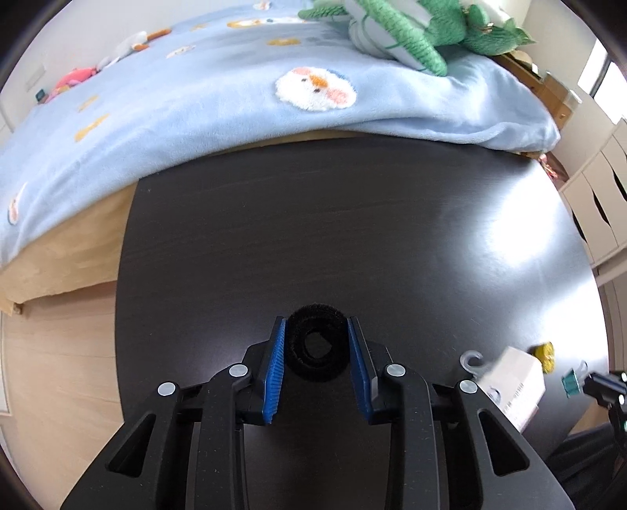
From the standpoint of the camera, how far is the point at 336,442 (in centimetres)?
12.4

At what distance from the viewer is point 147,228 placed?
17.7 cm

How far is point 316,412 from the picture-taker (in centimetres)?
13.2

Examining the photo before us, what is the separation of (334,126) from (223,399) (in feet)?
0.798

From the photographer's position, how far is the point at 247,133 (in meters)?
0.203

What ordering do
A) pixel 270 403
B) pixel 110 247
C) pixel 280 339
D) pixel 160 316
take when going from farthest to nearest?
pixel 110 247 > pixel 160 316 > pixel 280 339 > pixel 270 403

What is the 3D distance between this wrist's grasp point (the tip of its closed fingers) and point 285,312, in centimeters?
3.3

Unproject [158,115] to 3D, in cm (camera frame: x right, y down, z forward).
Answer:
(-17.4, -16.6, 18.3)

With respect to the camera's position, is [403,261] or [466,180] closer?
[403,261]

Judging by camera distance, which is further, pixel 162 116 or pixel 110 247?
pixel 110 247

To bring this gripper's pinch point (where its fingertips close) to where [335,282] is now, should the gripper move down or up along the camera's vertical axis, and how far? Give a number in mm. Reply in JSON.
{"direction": "up", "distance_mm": 23}

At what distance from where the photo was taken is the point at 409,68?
218 millimetres

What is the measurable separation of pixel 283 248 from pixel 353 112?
15.8cm

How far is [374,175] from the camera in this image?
205mm

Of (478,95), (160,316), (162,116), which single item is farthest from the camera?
(478,95)

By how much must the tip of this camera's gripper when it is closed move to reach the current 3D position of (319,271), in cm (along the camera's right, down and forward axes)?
(0.3, -3.1, 3.7)

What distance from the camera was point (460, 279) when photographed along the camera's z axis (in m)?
0.169

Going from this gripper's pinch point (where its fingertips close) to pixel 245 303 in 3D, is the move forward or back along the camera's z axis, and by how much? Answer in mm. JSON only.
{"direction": "forward", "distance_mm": 27}

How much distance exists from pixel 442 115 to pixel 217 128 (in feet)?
0.807

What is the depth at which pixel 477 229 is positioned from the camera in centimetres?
18.9

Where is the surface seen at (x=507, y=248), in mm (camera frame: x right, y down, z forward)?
(189, -17, 183)

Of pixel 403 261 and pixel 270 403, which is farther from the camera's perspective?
pixel 403 261

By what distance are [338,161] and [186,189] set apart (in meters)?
0.145

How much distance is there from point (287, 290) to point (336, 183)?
0.334 ft

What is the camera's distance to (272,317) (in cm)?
15.4

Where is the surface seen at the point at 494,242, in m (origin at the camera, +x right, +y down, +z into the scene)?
(0.170, -0.022, 0.185)

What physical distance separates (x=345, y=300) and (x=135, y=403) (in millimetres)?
180
